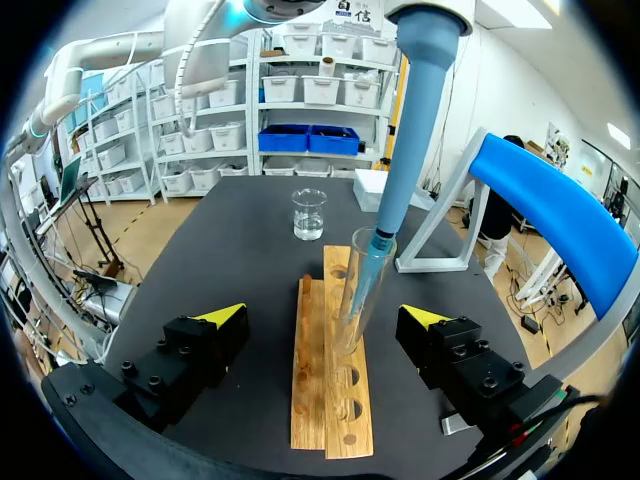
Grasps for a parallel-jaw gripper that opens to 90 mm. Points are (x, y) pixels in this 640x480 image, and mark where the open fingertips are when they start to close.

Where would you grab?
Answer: [[285, 217], [332, 218]]

